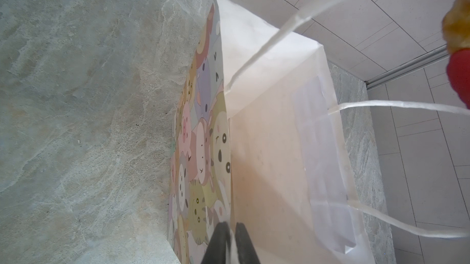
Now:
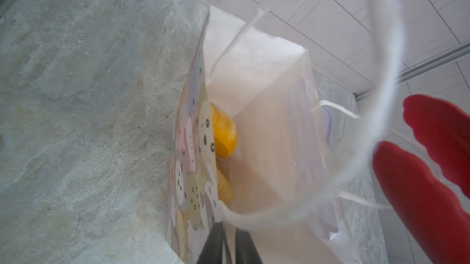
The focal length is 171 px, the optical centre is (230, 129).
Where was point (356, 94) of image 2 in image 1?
[367, 82]
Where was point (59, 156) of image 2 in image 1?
[55, 157]
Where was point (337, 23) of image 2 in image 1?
[350, 4]
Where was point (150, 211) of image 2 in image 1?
[151, 210]
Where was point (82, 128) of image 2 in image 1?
[78, 127]
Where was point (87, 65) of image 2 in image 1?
[80, 60]
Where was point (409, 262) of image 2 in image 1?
[417, 256]
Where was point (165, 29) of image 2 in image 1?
[163, 18]
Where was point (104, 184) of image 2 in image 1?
[103, 184]
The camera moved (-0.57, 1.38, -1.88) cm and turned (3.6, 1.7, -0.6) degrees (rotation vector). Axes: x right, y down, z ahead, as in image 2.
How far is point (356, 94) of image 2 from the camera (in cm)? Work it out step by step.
Match in image 1: (367, 82)
Lens distortion: small
Corrected for the turn = (367, 82) rotated by (-3.6, -1.7, 0.6) degrees = (357, 96)
Disparity in y = 96 - 94 = 2 px, too small to triangulate
Depth ≈ 86.2 cm
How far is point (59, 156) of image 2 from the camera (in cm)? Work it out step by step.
Match in image 1: (55, 157)
Lens distortion: small
Corrected for the turn = (55, 157) rotated by (-3.6, -1.7, 0.6) degrees = (42, 167)
Disparity in x = 42 - 59 = -17 px
Pixels from centre = 42 - 230 = -188 px
Depth = (focal length * move right - pixels from centre * move ahead) / disparity = (171 * (-0.57) - (-188) * (-1.88)) / (-17) = (-97.47 - 353.44) / (-17) = -450.91 / (-17) = 26.5 cm
